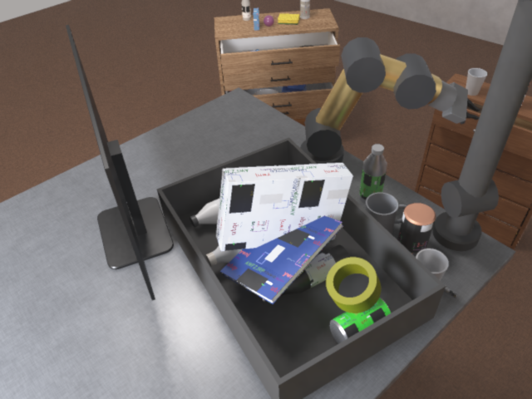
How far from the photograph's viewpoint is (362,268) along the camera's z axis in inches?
39.51

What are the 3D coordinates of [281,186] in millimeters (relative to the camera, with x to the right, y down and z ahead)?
(33, -27, 1007)

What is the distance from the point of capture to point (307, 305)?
1086 mm

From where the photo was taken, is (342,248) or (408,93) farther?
(408,93)

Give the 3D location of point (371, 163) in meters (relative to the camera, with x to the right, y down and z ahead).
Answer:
(0.271, -0.093, 1.226)

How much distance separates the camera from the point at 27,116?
3.280 m

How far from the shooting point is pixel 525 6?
79.6 cm

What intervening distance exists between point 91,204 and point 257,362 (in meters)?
0.715

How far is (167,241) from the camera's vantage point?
4.044ft

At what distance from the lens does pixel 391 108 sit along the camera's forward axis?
3.184 metres

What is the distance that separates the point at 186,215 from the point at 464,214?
708 mm

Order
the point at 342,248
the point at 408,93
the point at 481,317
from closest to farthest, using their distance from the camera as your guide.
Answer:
the point at 342,248 → the point at 408,93 → the point at 481,317

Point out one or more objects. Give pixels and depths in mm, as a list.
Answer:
- can (416, 227): 1119 mm
- bottle (373, 173): 1233 mm

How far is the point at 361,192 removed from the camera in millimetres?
1307

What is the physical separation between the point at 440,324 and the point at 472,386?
3.235 feet

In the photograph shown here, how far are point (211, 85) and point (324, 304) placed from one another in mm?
2686

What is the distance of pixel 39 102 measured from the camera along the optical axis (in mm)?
3405

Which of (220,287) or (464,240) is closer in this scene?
(220,287)
